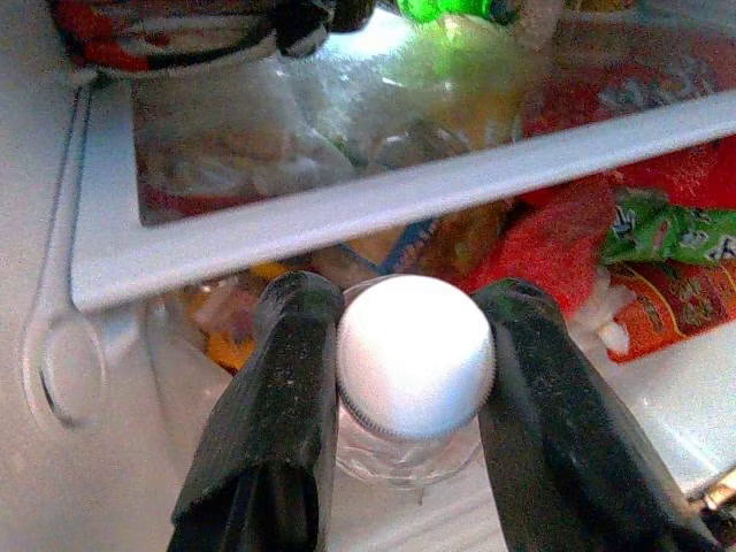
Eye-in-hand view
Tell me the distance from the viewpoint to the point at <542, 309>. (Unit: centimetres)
8.3 centimetres
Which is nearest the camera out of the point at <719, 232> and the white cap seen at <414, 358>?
the white cap seen at <414, 358>
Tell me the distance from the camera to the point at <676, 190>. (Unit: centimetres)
37.6 centimetres
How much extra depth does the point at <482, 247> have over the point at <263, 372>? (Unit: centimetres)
32.7 centimetres
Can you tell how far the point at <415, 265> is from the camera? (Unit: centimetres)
38.5 centimetres
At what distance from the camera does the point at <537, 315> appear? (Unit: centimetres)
8.1 centimetres
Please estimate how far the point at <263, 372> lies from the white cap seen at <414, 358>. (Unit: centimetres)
2.7 centimetres
